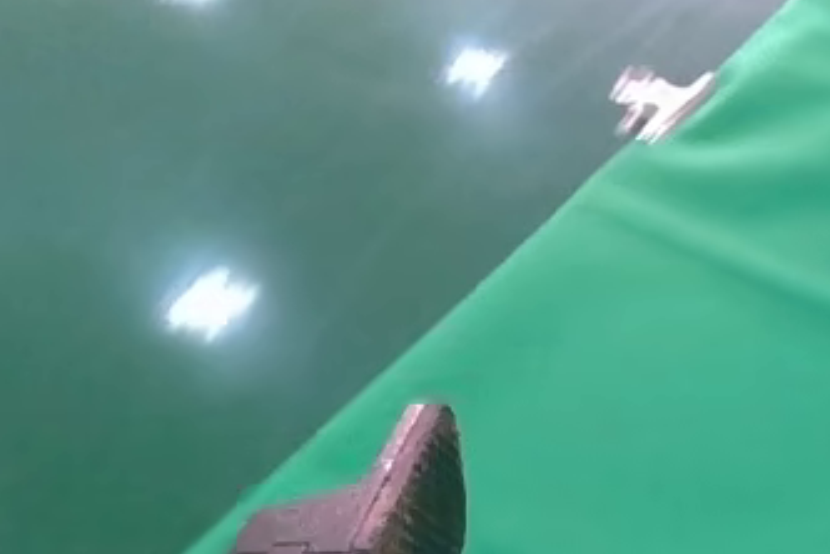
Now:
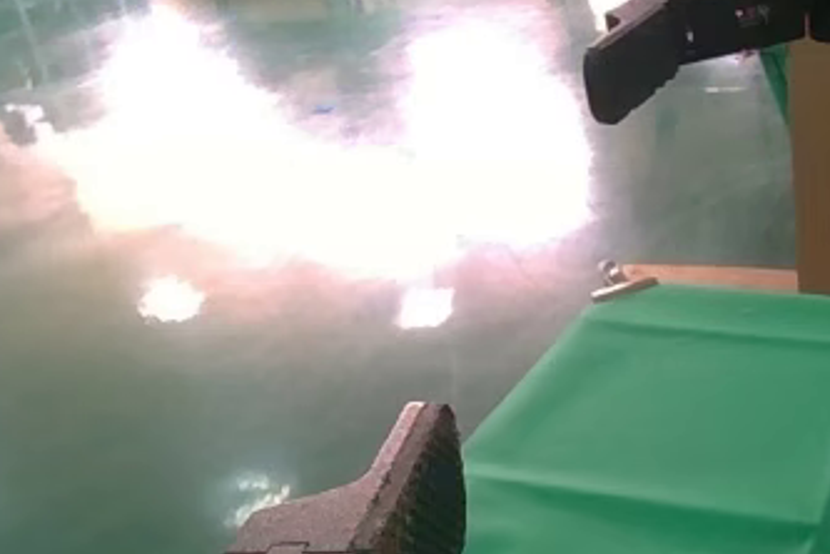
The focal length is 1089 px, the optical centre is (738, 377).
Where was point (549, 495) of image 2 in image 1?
out of view
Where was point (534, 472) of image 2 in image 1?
out of view
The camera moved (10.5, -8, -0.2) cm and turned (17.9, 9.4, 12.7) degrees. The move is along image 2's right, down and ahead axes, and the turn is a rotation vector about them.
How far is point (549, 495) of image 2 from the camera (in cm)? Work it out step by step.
Same point in image 1: out of view, so can't triangulate
Depth by eye: about 89.4 cm
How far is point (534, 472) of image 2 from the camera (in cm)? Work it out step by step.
Same point in image 1: out of view, so can't triangulate
Depth by eye: about 91.7 cm
